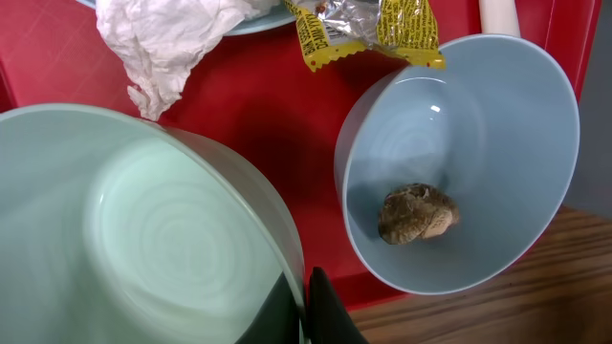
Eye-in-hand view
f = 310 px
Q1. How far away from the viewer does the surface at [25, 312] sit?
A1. The camera is 106 mm from the surface at [25, 312].

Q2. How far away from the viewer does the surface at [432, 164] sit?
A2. The camera is 184 mm from the surface at [432, 164].

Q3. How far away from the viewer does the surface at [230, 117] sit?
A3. The camera is 151 mm from the surface at [230, 117].

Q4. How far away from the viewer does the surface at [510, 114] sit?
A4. The camera is 159 mm from the surface at [510, 114].

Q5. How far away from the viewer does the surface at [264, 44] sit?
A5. The camera is 144 mm from the surface at [264, 44].

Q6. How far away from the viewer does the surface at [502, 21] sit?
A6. The camera is 161 mm from the surface at [502, 21].

